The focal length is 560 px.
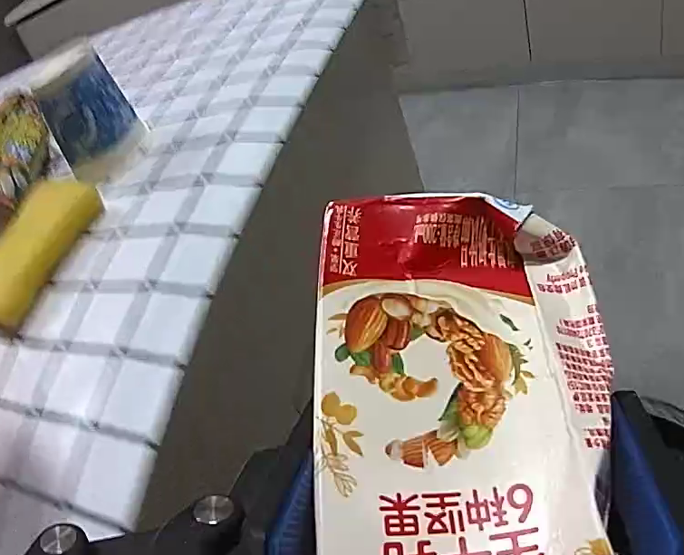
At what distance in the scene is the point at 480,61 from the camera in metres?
1.700

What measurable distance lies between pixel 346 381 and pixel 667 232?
1.334 meters

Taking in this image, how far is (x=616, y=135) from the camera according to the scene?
1.440 m

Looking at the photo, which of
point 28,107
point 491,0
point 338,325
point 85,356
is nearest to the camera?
point 338,325

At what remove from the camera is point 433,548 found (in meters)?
0.085

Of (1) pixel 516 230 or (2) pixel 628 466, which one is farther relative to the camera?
(1) pixel 516 230

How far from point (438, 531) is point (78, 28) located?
2385 millimetres

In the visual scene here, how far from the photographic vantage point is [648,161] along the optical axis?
1.338 meters

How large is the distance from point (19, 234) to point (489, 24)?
63.88 inches

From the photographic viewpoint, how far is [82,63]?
320 mm

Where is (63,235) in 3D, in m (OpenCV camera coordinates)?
(-0.171, -0.023, 0.308)

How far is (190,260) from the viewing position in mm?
276

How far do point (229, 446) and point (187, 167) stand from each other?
167 mm

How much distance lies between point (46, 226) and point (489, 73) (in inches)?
67.05

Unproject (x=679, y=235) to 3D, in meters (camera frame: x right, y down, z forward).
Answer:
(0.805, -0.099, 1.158)

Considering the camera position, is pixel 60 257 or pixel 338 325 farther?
pixel 60 257

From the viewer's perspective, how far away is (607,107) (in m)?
1.530

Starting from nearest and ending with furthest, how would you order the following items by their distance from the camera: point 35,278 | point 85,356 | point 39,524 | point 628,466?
point 628,466
point 39,524
point 85,356
point 35,278

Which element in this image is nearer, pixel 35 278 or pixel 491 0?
pixel 35 278

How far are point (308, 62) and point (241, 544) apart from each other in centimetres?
36.2

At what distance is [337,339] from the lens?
0.361ft

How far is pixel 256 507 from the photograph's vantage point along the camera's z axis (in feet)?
0.274

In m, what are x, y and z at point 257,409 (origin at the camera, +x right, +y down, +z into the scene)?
(-0.051, 0.076, 0.319)
